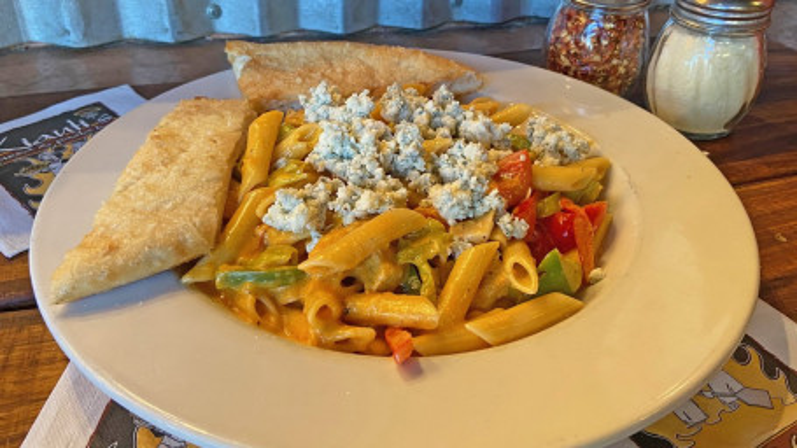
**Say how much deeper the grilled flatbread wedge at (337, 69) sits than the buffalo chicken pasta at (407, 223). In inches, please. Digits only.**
4.5

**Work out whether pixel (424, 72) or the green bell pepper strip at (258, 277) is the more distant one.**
pixel (424, 72)

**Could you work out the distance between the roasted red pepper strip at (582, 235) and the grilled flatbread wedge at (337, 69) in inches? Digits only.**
6.5

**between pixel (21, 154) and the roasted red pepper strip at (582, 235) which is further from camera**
pixel (21, 154)

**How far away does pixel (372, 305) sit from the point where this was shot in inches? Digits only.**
16.6

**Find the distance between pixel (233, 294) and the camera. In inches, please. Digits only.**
17.3

